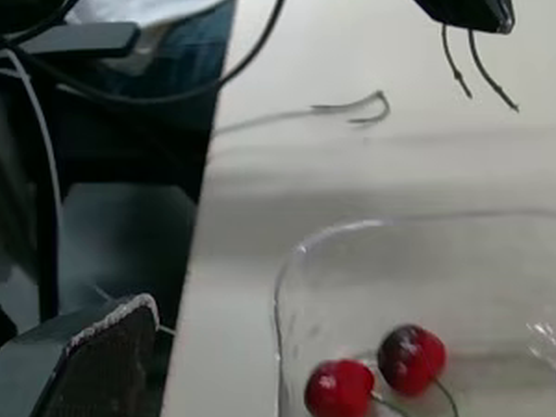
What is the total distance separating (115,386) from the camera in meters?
0.087

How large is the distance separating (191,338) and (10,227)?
2.468ft

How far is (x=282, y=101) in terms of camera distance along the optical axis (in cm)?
53.4

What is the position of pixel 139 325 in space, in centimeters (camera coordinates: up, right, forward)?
(-1.6, -1.8, 9.8)

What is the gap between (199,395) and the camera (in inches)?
14.07

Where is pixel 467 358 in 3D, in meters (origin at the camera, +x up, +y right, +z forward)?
(-0.073, 0.092, 0.345)

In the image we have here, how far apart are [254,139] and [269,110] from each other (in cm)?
3.3

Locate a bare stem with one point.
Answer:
(460, 73)

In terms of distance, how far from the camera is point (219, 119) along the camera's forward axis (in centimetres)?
53.2

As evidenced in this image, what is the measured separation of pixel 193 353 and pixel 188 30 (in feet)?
2.254

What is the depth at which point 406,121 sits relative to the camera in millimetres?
492

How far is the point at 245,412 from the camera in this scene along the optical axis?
346mm

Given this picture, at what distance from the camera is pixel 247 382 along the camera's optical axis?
0.357 meters

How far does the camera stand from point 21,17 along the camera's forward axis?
0.416m

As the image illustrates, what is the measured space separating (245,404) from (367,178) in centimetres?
17.2
